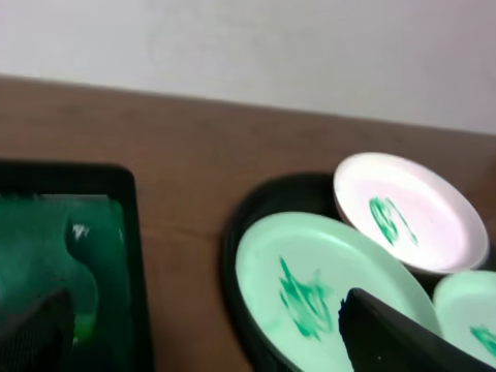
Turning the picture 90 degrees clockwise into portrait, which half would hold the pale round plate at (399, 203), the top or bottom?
Bottom.
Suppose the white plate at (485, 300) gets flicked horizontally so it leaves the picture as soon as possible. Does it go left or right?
Right.
